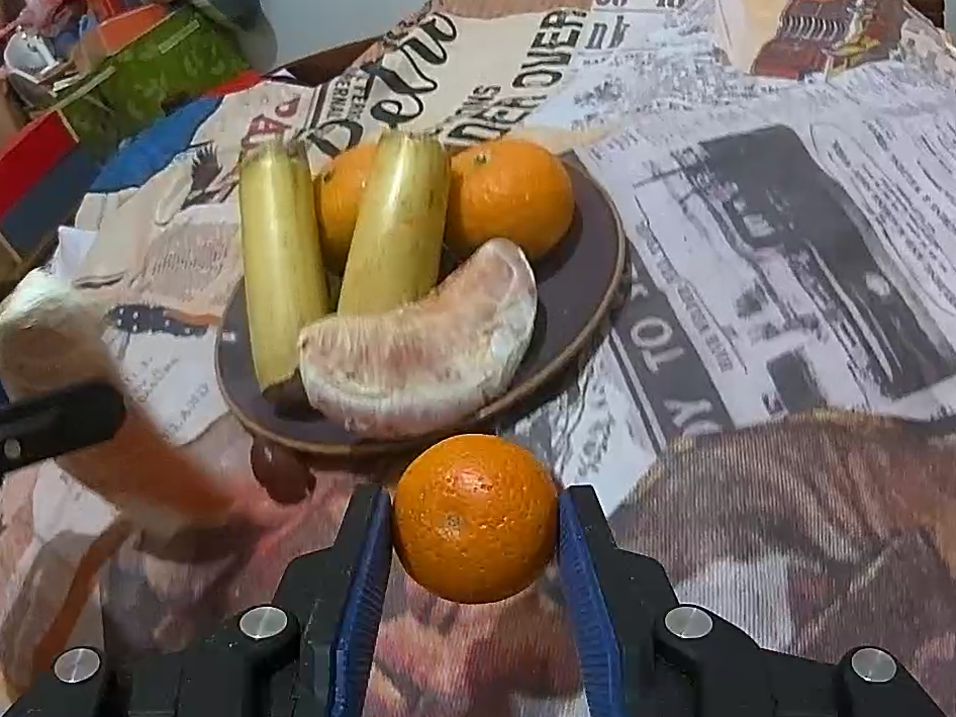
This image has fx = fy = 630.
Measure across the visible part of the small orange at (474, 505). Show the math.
Real size ≈ 3.3 cm
Edges: (474, 434), (474, 605)
Size in pixels = 605 - 434 = 171 px
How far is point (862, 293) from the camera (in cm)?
21.9
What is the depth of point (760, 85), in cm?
34.9
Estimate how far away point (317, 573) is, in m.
0.088
